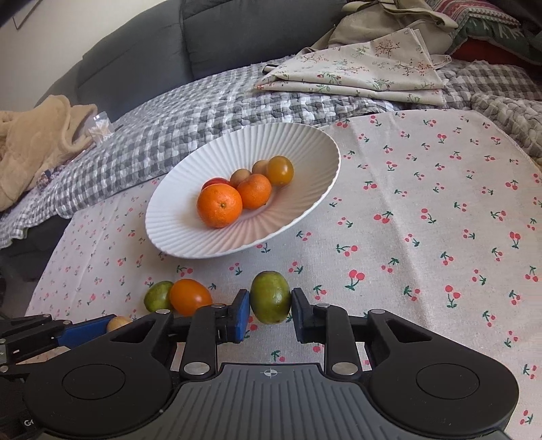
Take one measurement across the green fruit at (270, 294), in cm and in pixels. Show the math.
True size ~ 3.0 cm
Edge pixels: (270, 270), (270, 324)
Size in the image = 324 - 270 = 54 px
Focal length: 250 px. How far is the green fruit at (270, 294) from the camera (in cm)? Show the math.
Depth = focal length * true size / size in the image = 250 * 3.0 / 54 = 13.9 cm
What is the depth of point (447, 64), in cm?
29.2
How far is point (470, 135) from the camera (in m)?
0.224
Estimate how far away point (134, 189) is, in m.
0.399
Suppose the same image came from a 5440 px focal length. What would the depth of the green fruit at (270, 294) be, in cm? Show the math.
Depth = focal length * true size / size in the image = 5440 * 3.0 / 54 = 302.2 cm
